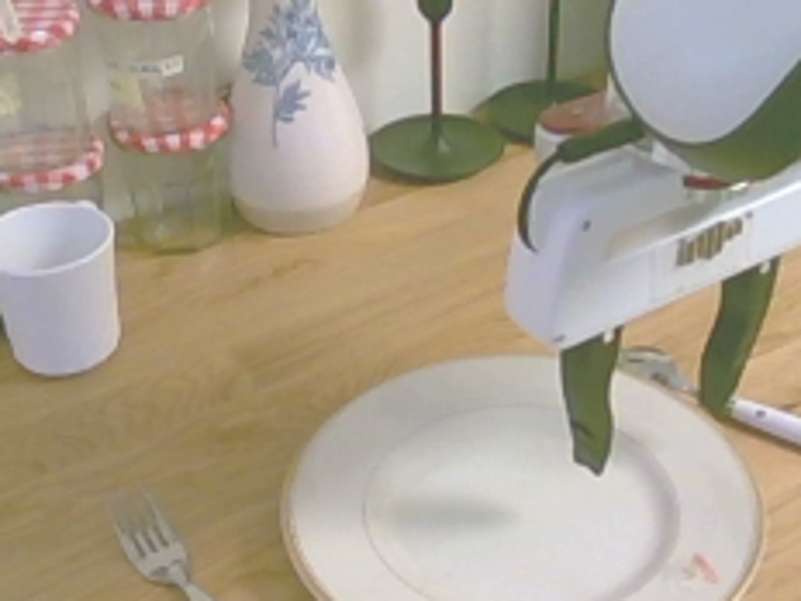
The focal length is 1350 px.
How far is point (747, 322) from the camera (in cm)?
70.5
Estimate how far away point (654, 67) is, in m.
0.452
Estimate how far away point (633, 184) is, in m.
0.589
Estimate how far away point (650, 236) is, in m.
0.617
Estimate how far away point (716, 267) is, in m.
0.653
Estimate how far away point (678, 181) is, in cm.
60.4
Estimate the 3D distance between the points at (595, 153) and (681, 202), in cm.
5.8
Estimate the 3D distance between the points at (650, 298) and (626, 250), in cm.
3.8
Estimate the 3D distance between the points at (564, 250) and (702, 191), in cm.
7.4
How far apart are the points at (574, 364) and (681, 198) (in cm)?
10.1
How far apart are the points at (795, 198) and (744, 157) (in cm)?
22.5
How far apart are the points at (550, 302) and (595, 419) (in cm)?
10.2
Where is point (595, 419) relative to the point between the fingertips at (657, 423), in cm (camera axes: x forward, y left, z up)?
-4.6, 4.0, 0.3
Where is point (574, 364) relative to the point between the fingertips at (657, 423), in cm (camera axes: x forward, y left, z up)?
-5.6, 5.1, 3.1
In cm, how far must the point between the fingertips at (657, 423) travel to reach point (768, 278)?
9.6
